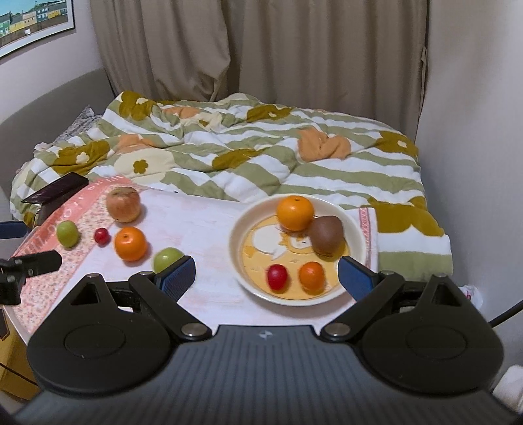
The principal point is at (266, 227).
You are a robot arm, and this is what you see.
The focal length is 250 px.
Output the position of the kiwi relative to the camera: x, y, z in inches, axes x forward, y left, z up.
(13.0, -3.4, -1.8)
